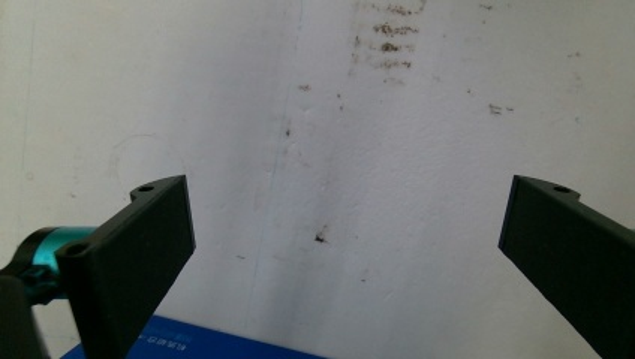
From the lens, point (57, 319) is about 24.1 cm away.
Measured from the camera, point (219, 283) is 23.4 cm away.
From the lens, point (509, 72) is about 21.0 cm away.
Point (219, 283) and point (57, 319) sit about 12.7 cm from each other.
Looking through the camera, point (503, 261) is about 22.4 cm away.
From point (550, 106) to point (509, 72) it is 3.5 cm.
